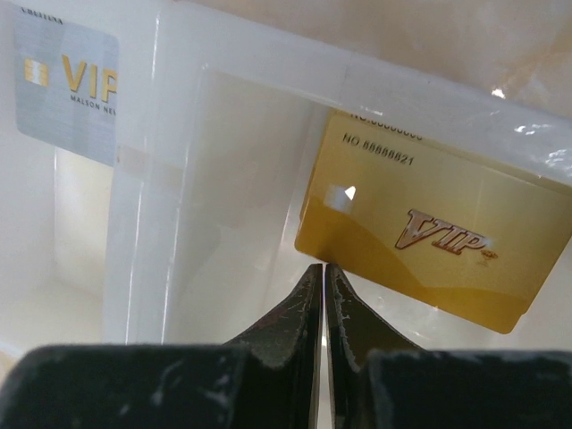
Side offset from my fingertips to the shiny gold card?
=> Right 0.037 metres.
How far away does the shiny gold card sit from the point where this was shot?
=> 0.128 metres.
